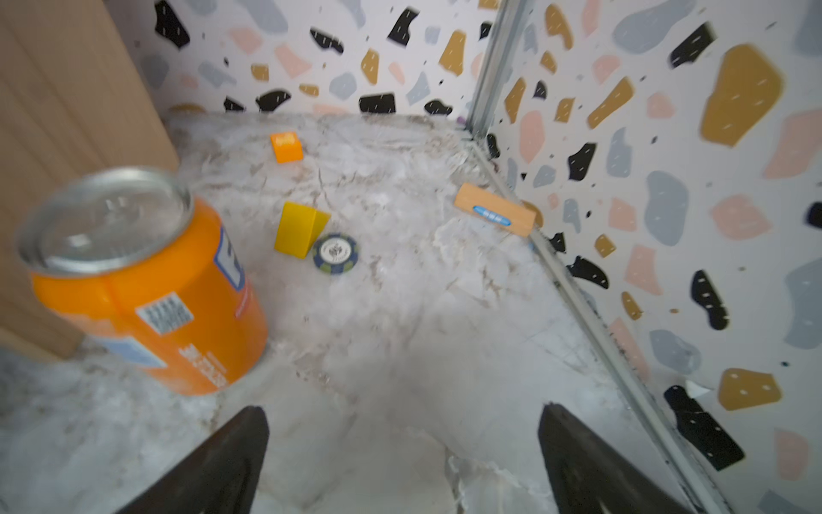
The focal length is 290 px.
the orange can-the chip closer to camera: The orange can.
